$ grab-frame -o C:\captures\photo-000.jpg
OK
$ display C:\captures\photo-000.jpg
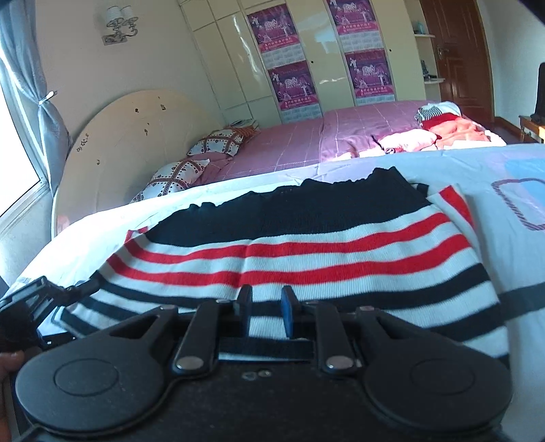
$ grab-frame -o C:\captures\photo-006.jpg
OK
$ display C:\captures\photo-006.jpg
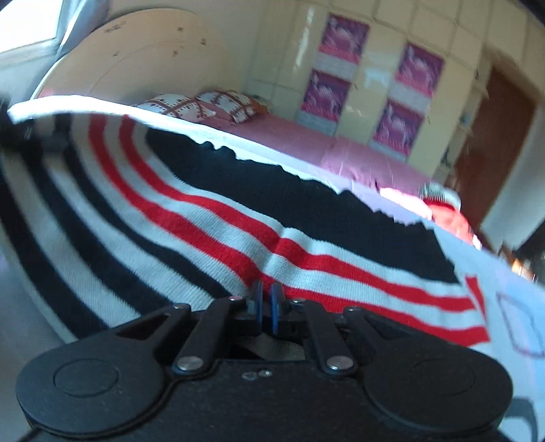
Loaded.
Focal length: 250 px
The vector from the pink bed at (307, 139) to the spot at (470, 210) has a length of 253.7 centimeters.
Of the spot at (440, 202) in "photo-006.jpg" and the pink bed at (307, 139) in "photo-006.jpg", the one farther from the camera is the pink bed at (307, 139) in "photo-006.jpg".
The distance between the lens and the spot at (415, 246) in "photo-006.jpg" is 23.3 centimeters.
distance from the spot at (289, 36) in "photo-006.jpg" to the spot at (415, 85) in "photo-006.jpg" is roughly 123.4 centimeters
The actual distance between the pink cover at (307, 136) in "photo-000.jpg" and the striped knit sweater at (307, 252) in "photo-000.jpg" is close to 143.0 centimeters.
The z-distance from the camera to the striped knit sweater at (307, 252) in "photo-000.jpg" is 22.6 centimeters.
